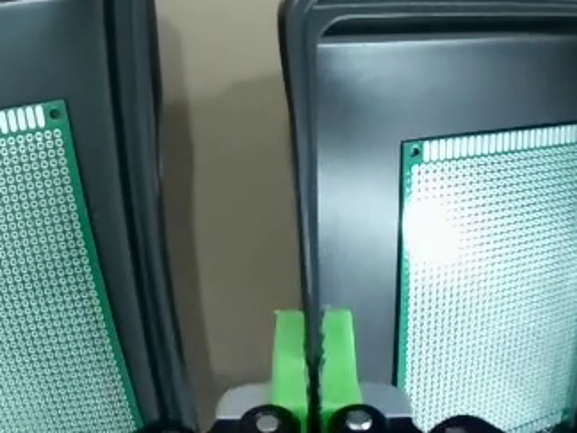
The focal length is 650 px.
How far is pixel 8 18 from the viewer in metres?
0.14

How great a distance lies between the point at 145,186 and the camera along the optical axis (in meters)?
0.14

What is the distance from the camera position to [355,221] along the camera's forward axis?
165 mm

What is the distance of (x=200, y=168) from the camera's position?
173 millimetres

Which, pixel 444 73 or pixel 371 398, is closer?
pixel 371 398

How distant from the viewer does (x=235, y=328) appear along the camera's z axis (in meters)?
0.19

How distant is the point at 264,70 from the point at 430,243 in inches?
2.56

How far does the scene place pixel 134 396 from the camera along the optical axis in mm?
189

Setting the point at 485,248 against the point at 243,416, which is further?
the point at 485,248

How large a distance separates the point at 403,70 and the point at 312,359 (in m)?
0.07

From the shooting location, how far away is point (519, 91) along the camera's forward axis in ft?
0.54

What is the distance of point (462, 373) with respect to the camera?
0.628 ft

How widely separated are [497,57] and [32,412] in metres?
0.17

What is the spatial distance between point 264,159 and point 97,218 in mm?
49

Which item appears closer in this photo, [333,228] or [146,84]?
[146,84]

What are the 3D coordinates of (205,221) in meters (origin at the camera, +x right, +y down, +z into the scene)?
(-0.023, 0.002, 0.178)

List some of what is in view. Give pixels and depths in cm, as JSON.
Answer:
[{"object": "shallow black plastic trays", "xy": [492, 56], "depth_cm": 15.9}]

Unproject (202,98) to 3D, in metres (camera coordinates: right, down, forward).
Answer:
(-0.023, -0.031, 0.167)
